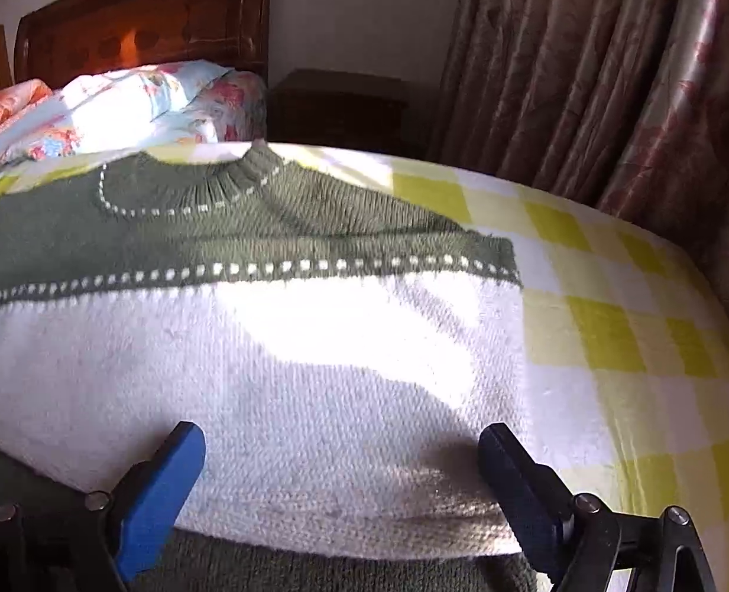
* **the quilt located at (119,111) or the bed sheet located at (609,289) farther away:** The quilt.
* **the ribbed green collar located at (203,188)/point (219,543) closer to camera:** Point (219,543).
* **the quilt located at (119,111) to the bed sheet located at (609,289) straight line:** 1019 mm.
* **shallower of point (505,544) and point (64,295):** Point (505,544).
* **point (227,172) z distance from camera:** 218 mm.
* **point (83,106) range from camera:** 598 mm.
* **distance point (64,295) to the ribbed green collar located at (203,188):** 111 mm.
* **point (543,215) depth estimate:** 277 mm.
